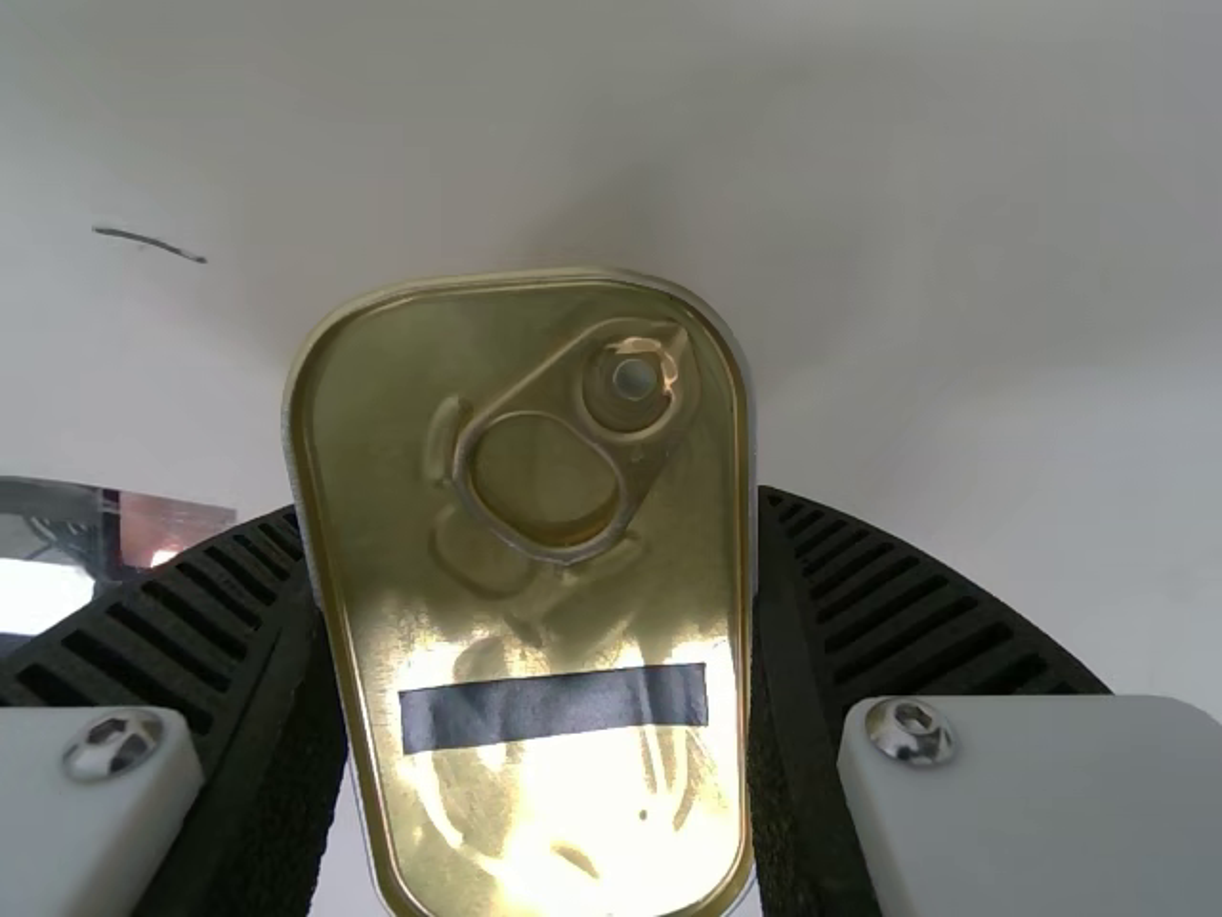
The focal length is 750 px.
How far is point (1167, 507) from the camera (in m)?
0.177
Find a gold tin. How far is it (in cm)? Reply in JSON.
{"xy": [520, 447], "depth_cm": 8.9}
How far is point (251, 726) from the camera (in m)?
0.073
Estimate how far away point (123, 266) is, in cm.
15.8
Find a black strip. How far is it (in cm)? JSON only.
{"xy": [468, 715], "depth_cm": 9.4}
